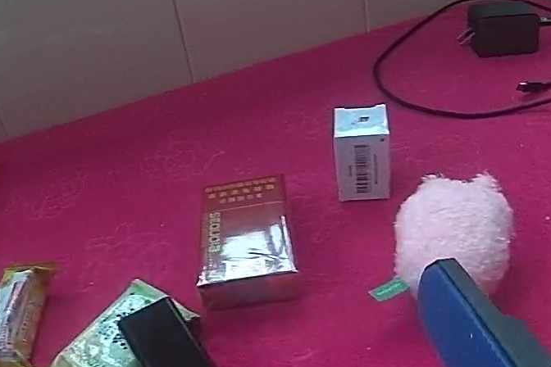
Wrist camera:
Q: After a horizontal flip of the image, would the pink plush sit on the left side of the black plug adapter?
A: yes
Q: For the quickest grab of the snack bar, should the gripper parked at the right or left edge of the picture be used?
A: left
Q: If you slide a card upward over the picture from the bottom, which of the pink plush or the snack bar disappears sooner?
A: the snack bar
